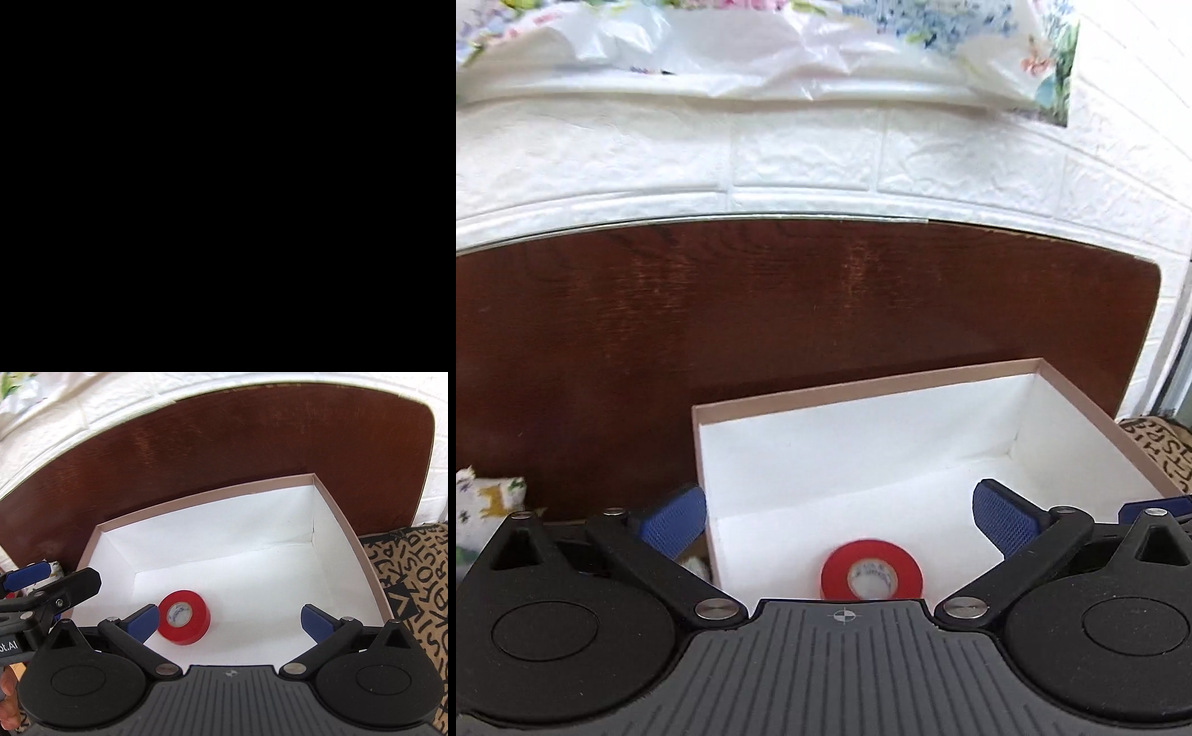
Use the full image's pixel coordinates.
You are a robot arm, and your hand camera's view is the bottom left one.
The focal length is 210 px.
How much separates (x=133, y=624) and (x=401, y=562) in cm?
34.9

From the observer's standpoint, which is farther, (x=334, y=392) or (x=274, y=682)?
(x=334, y=392)

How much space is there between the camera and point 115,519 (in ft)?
0.87

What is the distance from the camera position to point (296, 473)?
0.24 m

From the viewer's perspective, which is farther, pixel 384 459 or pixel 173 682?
pixel 384 459

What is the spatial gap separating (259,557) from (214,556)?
0.07 m

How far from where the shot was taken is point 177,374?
17.8 cm

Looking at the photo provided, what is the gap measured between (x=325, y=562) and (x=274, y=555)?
0.258ft

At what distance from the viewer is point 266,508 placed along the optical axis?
0.873ft

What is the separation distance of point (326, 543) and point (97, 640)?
245 mm

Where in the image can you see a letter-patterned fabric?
[421, 586]

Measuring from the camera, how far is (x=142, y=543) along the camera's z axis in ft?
0.99

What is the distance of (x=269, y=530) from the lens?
29.5 cm

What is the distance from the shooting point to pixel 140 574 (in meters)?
0.35

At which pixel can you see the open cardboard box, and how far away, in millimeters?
[205,496], 253 millimeters

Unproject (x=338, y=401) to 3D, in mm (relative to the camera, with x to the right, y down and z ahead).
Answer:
(126, -170, 172)

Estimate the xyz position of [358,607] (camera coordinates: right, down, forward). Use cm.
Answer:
(12.0, 4.8, 16.3)

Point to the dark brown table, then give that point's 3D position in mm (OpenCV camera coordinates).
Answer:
[196,451], at (-31, -113, 221)

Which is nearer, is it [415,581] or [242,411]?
[242,411]

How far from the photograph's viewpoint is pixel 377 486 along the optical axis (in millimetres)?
248
